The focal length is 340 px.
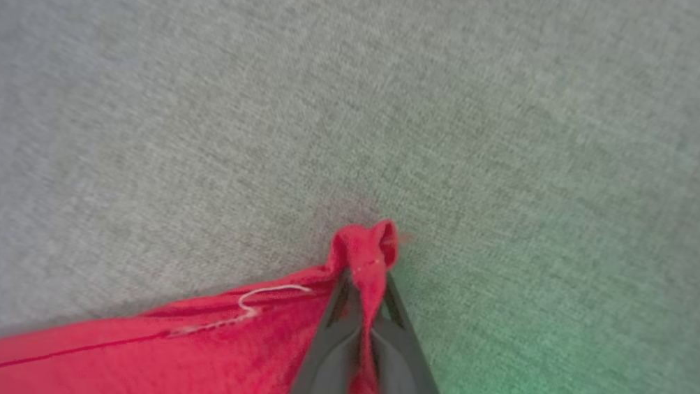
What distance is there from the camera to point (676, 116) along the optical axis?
0.102 m

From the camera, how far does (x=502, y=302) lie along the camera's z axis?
0.341ft

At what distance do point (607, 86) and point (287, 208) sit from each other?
0.107m

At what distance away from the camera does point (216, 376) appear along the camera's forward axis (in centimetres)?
9.4

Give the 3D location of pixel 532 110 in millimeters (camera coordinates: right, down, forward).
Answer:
(57, -27, 106)

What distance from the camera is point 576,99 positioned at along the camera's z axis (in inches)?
4.13

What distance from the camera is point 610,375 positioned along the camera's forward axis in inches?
3.91

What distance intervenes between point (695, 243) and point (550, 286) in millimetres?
46

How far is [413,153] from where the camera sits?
0.108 m

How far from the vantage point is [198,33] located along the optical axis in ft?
0.371

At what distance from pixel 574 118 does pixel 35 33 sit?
0.589 feet

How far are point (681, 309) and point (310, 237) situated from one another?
117 millimetres

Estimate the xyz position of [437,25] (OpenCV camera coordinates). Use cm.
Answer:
(2.8, -5.4, 11.0)

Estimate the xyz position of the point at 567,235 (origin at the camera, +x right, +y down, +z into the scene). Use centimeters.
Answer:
(6.7, 1.2, 10.3)

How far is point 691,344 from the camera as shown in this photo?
9.7 centimetres

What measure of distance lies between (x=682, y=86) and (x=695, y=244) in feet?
0.162

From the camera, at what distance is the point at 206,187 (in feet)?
0.366

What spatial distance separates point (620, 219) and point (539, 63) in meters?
0.054
